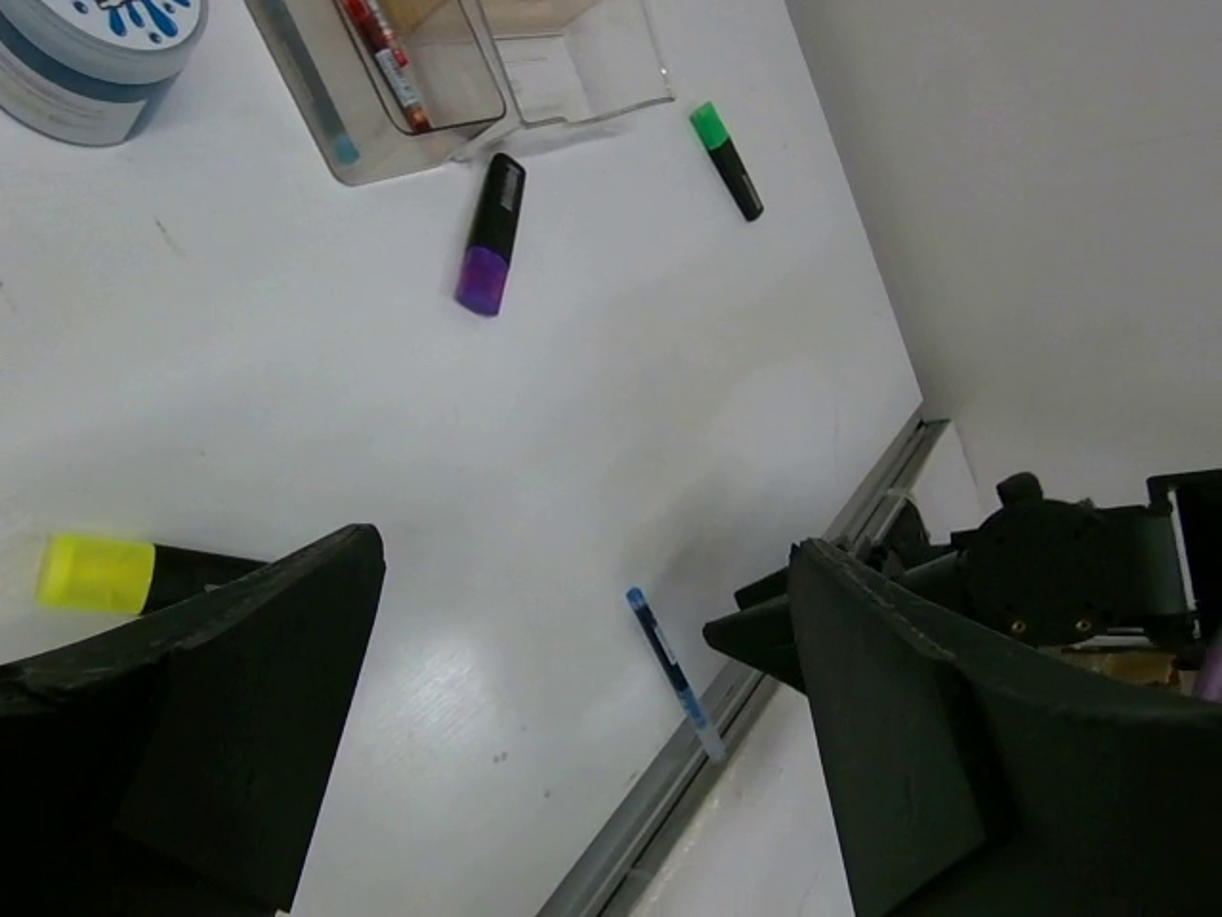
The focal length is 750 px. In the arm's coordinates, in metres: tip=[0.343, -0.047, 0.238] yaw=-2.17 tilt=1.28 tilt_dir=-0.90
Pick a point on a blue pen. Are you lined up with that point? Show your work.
Blue pen: at (690, 702)
Where the gripper would land if lowered straight down: (205, 611)
Offset right in the image ≈ 0.312 m
Offset up in the image ≈ -0.040 m
Image right, in the arm's axes = (cos(yaw), sin(yaw)) = (cos(-2.17), sin(-2.17)) = (-0.564, -0.826)
Image up, in the arm's axes = (-sin(yaw), cos(yaw)) = (0.826, -0.564)
Move = offset right · image right + offset up · image up = 0.312 · (-0.564, -0.826) + (-0.040) · (0.826, -0.564) = (-0.209, -0.235) m
Target = tip + move = (0.343, -0.047) + (-0.209, -0.235) = (0.134, -0.282) m
Length of the move = √((-0.209)² + (-0.235)²) = 0.314 m
Lined up (within 0.02 m)? 0.314 ≥ 0.02, so no
